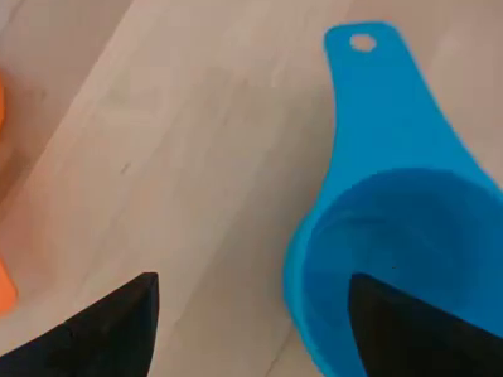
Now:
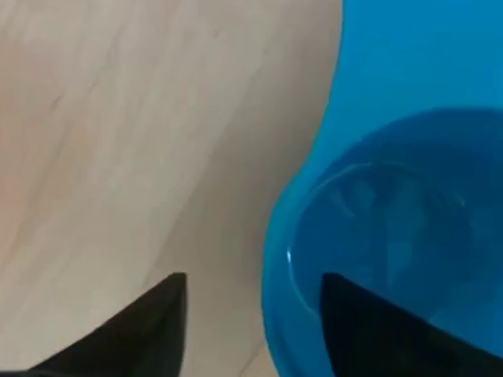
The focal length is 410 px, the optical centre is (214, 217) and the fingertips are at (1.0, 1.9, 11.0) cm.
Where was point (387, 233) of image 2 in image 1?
[374, 262]
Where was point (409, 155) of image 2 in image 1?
[384, 204]
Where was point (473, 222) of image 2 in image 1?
[426, 253]
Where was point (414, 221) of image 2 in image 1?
[387, 254]
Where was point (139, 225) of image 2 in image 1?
[183, 260]
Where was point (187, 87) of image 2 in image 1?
[221, 159]
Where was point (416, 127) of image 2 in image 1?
[386, 182]
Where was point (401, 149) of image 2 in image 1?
[379, 200]
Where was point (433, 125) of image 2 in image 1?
[396, 180]
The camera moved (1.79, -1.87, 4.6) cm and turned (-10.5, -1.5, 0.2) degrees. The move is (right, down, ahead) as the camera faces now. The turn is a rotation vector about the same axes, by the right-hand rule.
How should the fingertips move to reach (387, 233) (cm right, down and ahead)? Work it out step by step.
Same point in image 1: (374, 262)
Lens distortion: small
Without the rotation = (374, 262) rotated by (10.5, 1.5, -0.2) degrees = (386, 186)
Shift in y = 186 − 233 = -47 px
Pixels from centre = 186 − 217 = -31 px
Depth = (focal length × move down − pixels from centre × move ahead) / shift = (410 × (-1.87) − (-31) × 4.6) / (-47) = (-766.7 − (-142.6)) / (-47) = -624.1 / (-47) = 13.3 cm
Right of the camera = (x − centre x) × depth / focal length = (387 − 214) × 13.3 / 410 = 5.6 cm
Down from the camera = (y − centre y) × depth / focal length = (233 − 217) × 13.3 / 410 = 0.5 cm
Offset = (right, down, depth) − fingertips = (5.6, 0.5, 13.3) − (1.0, 1.9, 11.0) = (4.6, -1.4, 2.3) cm
Between the fingers? no
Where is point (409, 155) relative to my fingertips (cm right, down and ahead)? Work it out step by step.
Same point in image 1: (384, 204)
Lens distortion: small
Without the rotation = (384, 204) rotated by (10.5, 1.5, -0.2) degrees = (401, 126)
Shift in y = 126 − 155 = -29 px
Pixels from centre = 126 − 217 = -91 px
Depth = (focal length × move down − pixels from centre × move ahead) / shift = (410 × (-1.87) − (-91) × 4.6) / (-29) = (-766.7 − (-418.6)) / (-29) = -348.1 / (-29) = 12.0 cm
Right of the camera = (x − centre x) × depth / focal length = (409 − 214) × 12.0 / 410 = 5.7 cm
Down from the camera = (y − centre y) × depth / focal length = (155 − 217) × 12.0 / 410 = -1.8 cm
Offset = (right, down, depth) − fingertips = (5.7, -1.8, 12.0) − (1.0, 1.9, 11.0) = (4.7, -3.7, 1.0) cm
Between the fingers? no
